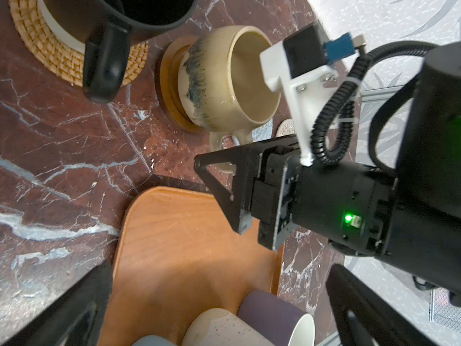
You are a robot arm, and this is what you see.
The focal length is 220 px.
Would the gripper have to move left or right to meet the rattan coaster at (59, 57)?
left
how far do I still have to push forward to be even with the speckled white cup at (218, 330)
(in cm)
8.1
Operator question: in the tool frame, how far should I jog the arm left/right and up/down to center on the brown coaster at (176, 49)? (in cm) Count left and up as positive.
(4.4, 6.9)
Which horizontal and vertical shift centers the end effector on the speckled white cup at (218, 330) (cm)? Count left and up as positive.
(-0.1, -20.0)
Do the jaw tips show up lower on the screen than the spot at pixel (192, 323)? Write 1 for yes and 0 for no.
0
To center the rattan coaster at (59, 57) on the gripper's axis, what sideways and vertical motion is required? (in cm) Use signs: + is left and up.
(12.8, 6.8)
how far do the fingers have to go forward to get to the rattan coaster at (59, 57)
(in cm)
13.5
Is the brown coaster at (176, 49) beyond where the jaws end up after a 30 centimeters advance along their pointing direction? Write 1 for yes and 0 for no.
0
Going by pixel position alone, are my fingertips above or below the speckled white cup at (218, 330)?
above
